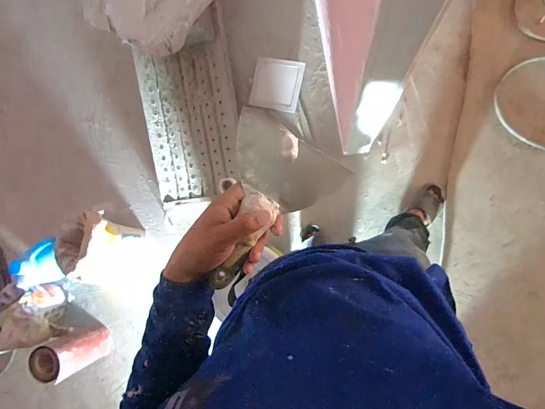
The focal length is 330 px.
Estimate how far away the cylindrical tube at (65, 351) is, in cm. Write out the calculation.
Edges: (30, 373), (110, 333)
Real size ≈ 38.8 cm
Size in pixels = √((110 − 30)² + (373 − 333)²) = 89 px
Distance from the camera = focal length × real size ÷ size in pixels = 330 × 38.8 ÷ 89 = 143.9 cm
